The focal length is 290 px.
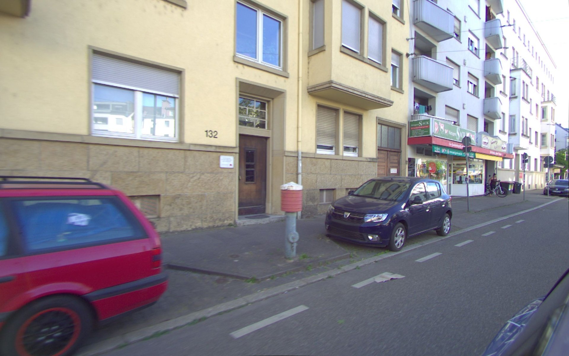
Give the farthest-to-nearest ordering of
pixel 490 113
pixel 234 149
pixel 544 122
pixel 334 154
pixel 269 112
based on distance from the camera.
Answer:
pixel 544 122, pixel 490 113, pixel 334 154, pixel 269 112, pixel 234 149

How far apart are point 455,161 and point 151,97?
19839 millimetres

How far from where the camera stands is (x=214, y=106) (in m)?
7.51

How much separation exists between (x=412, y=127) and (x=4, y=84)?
14342 mm

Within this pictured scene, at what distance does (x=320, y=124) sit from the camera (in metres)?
10.3

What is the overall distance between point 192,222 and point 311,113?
515 centimetres

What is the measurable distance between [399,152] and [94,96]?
12.3 meters

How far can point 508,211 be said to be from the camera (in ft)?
42.0

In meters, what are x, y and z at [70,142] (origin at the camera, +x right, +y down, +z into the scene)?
(-3.96, -0.58, 5.53)

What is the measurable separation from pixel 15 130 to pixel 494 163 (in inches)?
1148

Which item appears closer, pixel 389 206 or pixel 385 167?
pixel 389 206

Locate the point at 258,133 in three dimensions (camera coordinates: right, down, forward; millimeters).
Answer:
(-674, -1187, 8829)

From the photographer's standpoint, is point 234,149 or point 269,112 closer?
point 234,149

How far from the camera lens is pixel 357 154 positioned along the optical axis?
11.6 metres

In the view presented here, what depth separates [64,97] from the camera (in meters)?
5.50

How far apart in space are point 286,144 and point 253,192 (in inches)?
68.2

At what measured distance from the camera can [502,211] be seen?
1272cm

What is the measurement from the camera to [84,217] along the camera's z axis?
2.59 m

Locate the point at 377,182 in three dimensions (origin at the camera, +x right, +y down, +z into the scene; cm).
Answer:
(246, 19, 744)

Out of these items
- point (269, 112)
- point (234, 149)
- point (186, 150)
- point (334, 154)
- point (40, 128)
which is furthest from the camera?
point (334, 154)

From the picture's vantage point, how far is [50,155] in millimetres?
5325

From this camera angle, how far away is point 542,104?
36.1 meters

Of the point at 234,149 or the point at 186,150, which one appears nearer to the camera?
the point at 186,150
